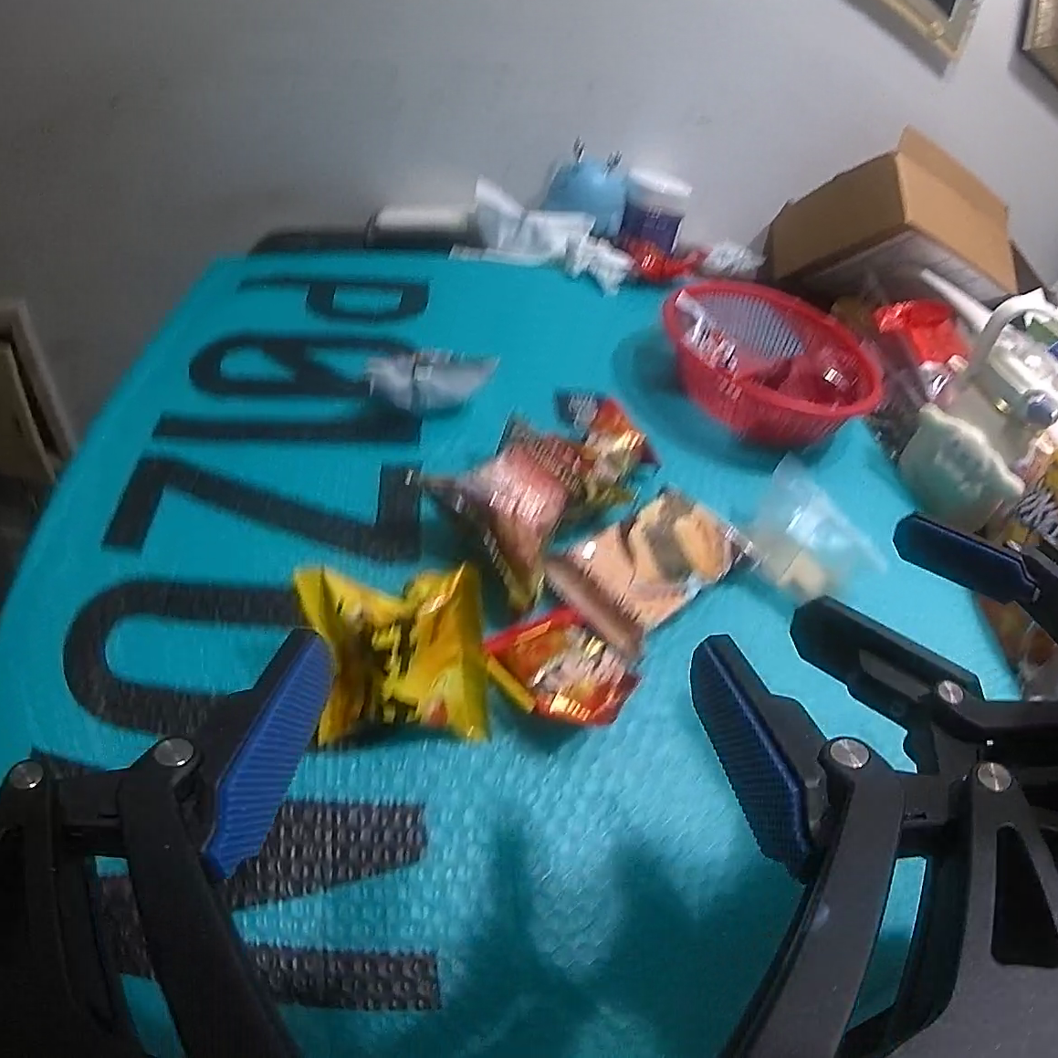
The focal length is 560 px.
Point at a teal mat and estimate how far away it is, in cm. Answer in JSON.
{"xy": [555, 831], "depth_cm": 18.7}
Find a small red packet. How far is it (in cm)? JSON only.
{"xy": [569, 675], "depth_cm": 21.1}
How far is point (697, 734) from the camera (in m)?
0.222
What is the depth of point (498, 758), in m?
0.207
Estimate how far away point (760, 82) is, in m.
0.470
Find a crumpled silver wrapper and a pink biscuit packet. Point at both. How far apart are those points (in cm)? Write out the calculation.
Crumpled silver wrapper: at (425, 379), depth ≈ 31.9 cm
Pink biscuit packet: at (646, 566), depth ≈ 25.8 cm
Difference across the image ≈ 15.1 cm
Depth difference = 31.9 − 25.8 = 6.1 cm
Total distance = √(difference across the image² + depth difference²) = √(15.1² + 6.1²) = 16.3 cm
